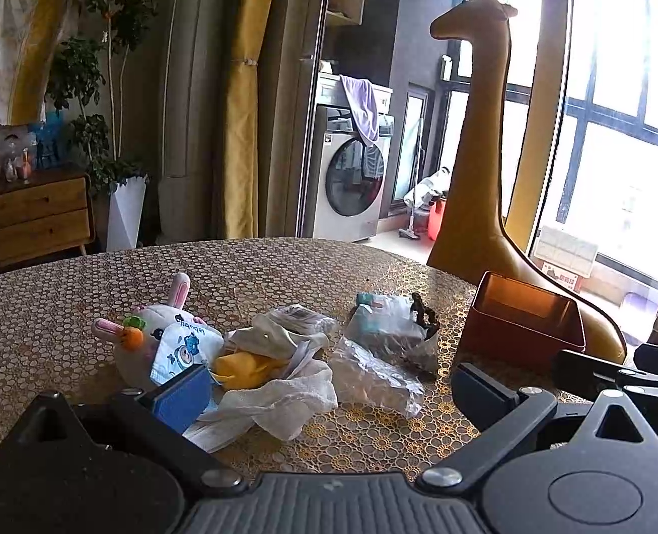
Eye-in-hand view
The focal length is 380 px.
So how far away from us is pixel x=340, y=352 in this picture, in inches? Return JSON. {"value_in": 17.9}
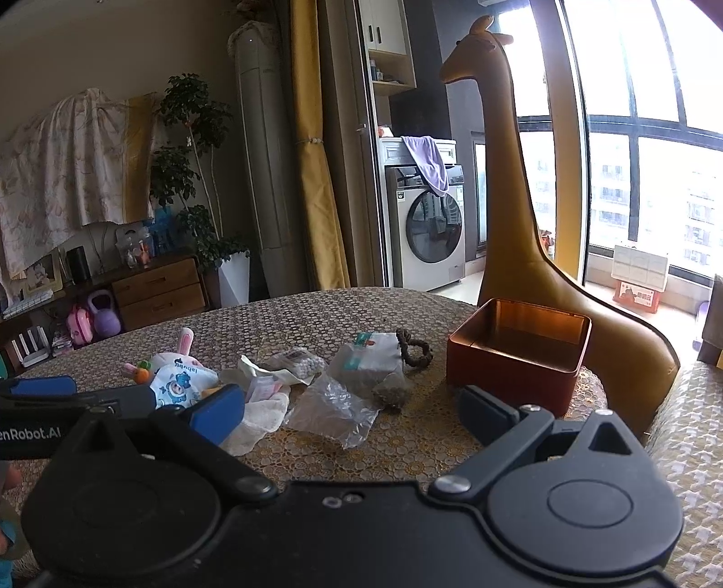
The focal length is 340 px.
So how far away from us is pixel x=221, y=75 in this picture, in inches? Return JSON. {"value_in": 63.8}
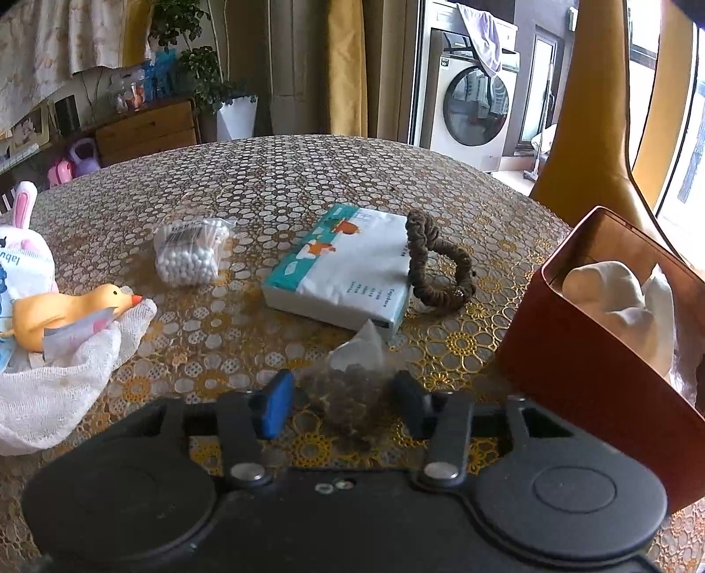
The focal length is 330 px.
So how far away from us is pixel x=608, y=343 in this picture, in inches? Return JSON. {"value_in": 4.4}
